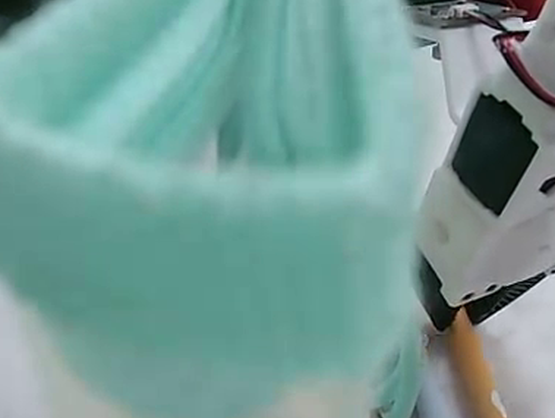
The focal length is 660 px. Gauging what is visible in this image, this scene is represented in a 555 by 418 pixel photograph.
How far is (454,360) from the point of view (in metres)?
0.288

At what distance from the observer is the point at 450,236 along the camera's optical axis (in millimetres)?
251

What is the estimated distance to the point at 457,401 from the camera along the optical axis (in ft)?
0.894

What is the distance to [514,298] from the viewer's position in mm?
291

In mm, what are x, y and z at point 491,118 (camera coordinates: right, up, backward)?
(68, 29, -218)

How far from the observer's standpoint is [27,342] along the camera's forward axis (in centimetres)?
30.5

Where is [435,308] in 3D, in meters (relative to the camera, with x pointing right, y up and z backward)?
(0.068, -0.043, -0.285)

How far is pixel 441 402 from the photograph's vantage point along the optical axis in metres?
0.269

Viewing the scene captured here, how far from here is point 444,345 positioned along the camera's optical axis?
0.970 ft

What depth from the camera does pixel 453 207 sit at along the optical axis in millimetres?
246

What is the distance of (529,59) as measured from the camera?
20.3cm

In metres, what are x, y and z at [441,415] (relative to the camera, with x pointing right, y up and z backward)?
(0.066, -0.083, -0.264)
